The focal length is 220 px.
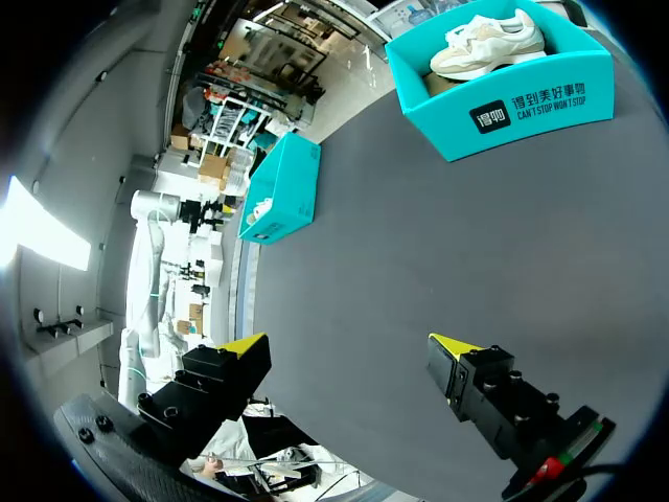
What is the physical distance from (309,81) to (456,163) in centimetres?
443.0

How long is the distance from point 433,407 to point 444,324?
5.65 inches

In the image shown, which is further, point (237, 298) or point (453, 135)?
point (237, 298)

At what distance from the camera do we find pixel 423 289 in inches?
13.54

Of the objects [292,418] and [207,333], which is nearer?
[292,418]

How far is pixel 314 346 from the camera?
541 mm

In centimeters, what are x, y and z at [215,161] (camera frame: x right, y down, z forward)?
(-175.4, -126.1, 230.5)

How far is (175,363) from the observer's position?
1.270 meters

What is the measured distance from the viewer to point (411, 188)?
0.395m

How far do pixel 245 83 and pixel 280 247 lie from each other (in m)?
3.215

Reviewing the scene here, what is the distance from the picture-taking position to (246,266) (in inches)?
51.30

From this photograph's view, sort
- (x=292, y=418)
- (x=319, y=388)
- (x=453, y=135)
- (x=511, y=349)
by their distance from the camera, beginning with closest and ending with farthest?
(x=511, y=349), (x=453, y=135), (x=319, y=388), (x=292, y=418)

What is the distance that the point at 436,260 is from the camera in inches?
13.20

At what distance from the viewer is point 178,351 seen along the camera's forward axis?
1.292 m

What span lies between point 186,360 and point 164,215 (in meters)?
0.745

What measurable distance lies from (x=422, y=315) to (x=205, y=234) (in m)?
4.309

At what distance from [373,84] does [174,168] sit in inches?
174.24

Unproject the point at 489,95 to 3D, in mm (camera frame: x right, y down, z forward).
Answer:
(179, -206, 179)

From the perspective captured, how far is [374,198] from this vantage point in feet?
1.526

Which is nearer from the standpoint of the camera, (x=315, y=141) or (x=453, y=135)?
(x=453, y=135)

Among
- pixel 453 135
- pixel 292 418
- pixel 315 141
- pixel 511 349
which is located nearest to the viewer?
pixel 511 349

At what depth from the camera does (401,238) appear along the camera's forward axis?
1.295ft

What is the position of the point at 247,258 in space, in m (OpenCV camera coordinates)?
(-0.661, 0.009, 1.319)
